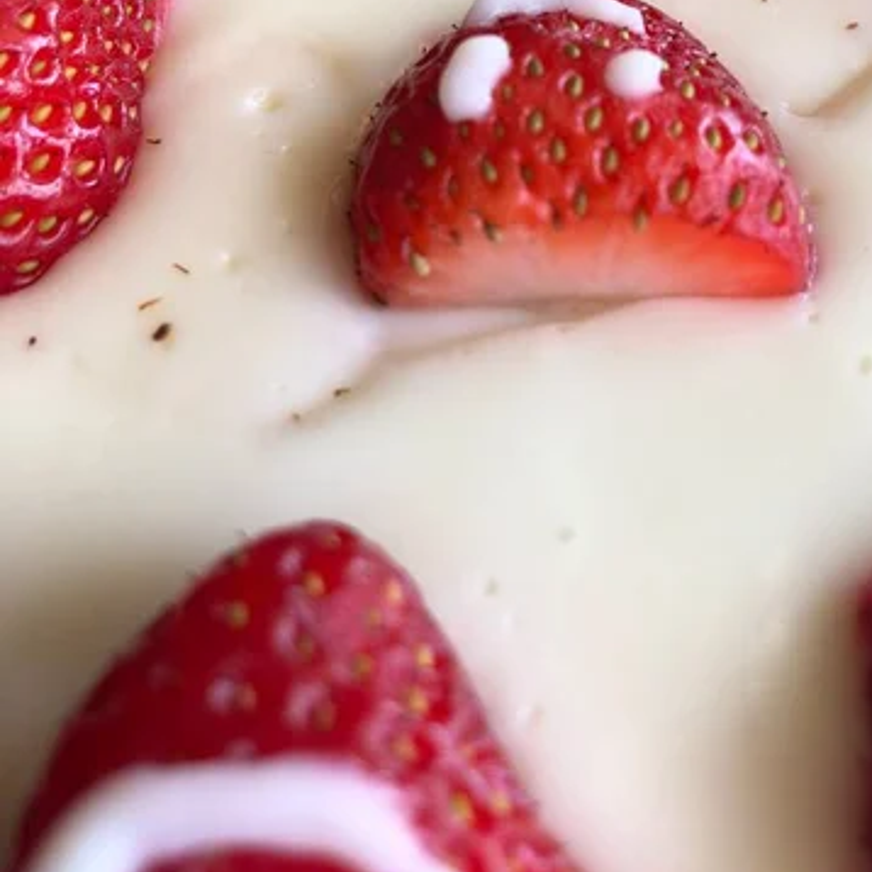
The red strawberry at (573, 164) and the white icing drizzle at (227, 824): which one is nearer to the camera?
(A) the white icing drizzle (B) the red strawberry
(A) the white icing drizzle
